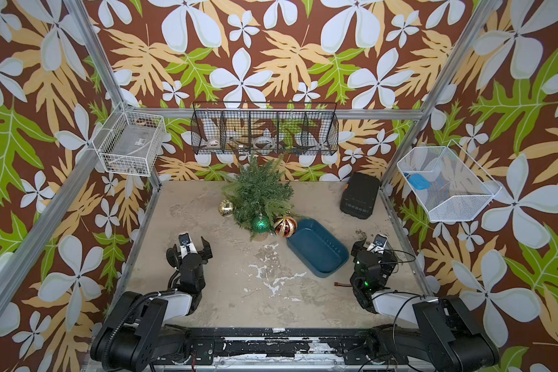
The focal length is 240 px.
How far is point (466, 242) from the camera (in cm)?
76.6
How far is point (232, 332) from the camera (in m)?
0.810
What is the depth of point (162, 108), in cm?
95.3
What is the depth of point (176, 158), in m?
1.148
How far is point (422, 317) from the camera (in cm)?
46.0
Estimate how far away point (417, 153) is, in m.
1.027
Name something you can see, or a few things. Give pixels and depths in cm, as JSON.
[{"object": "aluminium corner frame post", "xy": [80, 167], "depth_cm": 70.7}, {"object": "white mesh angled basket", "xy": [459, 188], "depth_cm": 79.5}, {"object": "black base rail", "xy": [206, 346], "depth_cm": 76.3}, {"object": "right aluminium frame post", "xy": [478, 20], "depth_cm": 71.6}, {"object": "white wire square basket", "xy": [131, 142], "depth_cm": 87.5}, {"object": "blue object in basket", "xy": [418, 181], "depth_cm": 87.7}]
